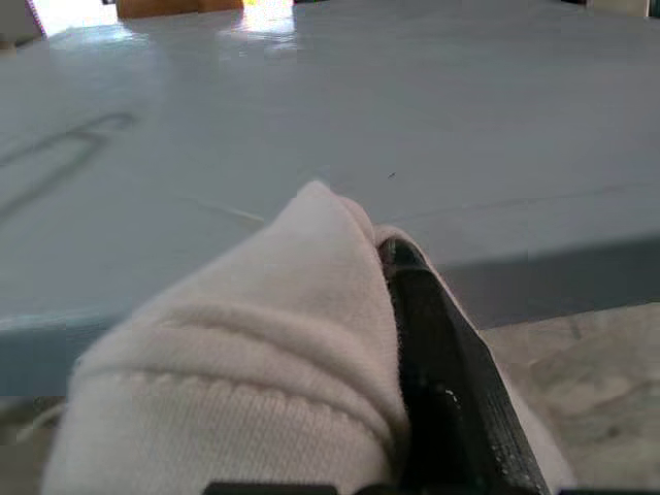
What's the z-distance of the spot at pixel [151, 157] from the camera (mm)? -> The depth is 247 mm.
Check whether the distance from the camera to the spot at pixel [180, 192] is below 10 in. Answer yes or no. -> Yes
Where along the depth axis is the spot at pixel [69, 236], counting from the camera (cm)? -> Its depth is about 17.9 cm.
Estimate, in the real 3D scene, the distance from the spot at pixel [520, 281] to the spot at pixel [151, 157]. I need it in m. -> Best guess: 0.208 m.
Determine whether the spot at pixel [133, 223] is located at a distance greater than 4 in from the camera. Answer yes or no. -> Yes
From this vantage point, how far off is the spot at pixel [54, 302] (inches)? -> Roughly 5.7 in from the viewpoint.
